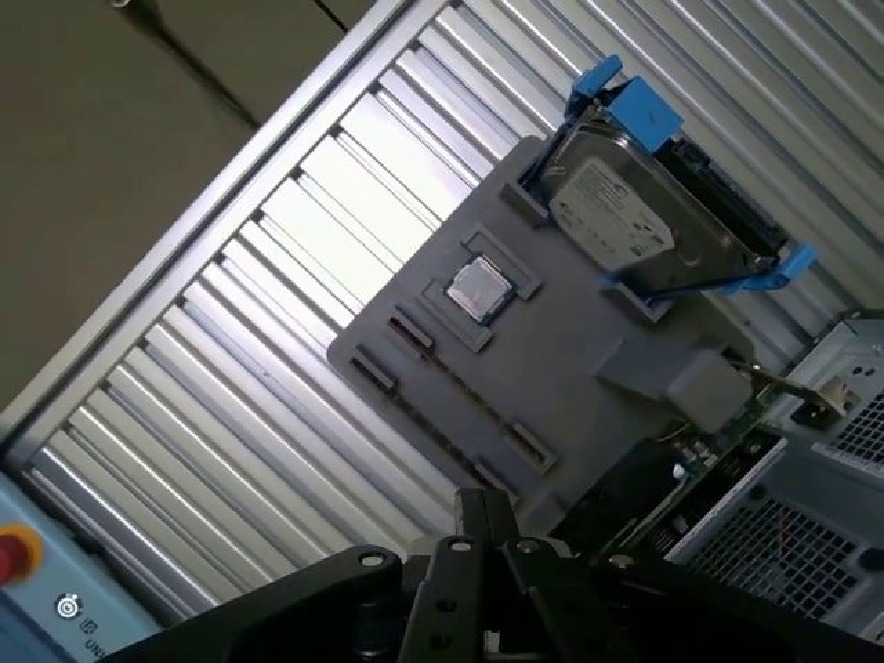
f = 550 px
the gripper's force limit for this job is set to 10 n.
Work out whether the hard drive at pixel (620, 206) or the small square chip at pixel (478, 292) is the more distant one.
Answer:
The small square chip
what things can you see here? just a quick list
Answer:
hard drive in a blue caddy, square chip, grey fixture, open computer case, slatted metal table, teach pendant, gripper
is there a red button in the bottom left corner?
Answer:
yes, there's a red button on the pale blue device there.
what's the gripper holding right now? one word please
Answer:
nothing
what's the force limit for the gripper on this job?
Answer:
10 n
teleop here, will the small square chip at pixel (478, 292) fit between the pads at 0.01 m open? Return a boolean.
Answer:
False
